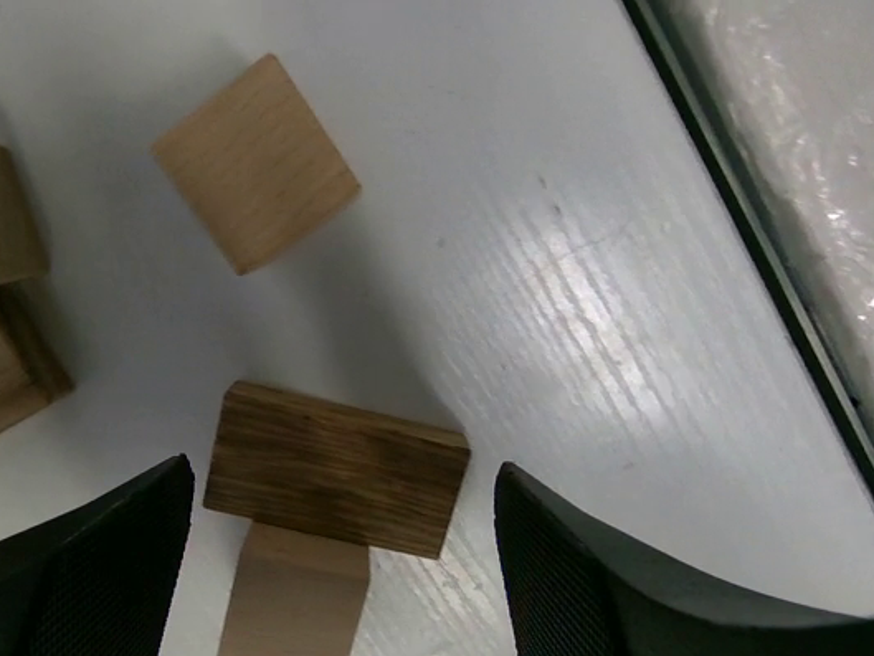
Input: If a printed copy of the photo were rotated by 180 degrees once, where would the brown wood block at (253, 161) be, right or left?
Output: right
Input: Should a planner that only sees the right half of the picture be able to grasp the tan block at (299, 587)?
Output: no
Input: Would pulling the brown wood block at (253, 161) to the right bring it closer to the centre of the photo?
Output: yes
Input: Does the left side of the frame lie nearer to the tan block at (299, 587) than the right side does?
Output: yes
